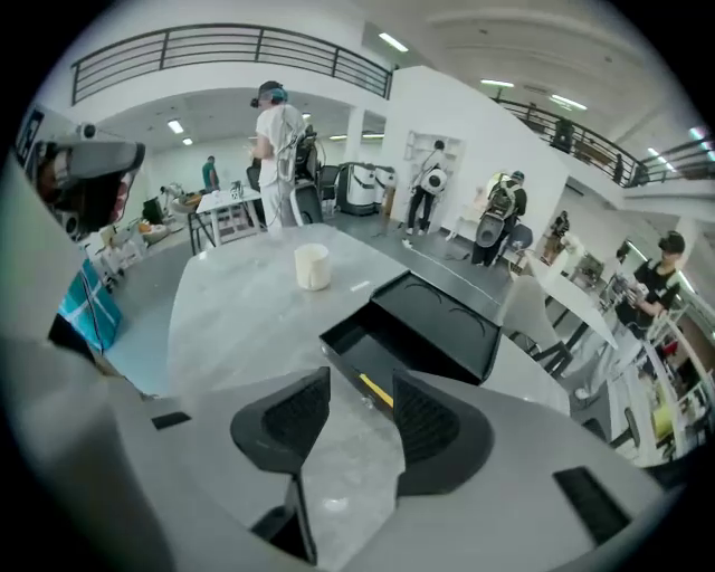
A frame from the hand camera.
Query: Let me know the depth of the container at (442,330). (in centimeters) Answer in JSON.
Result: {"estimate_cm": 28.2}
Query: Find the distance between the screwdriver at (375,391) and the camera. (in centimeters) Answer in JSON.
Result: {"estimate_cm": 19.8}
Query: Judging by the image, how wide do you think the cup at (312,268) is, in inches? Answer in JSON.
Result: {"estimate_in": 3.3}
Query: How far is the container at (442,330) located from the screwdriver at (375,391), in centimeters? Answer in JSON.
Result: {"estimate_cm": 16.5}
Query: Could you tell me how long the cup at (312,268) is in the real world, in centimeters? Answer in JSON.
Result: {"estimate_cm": 11.9}
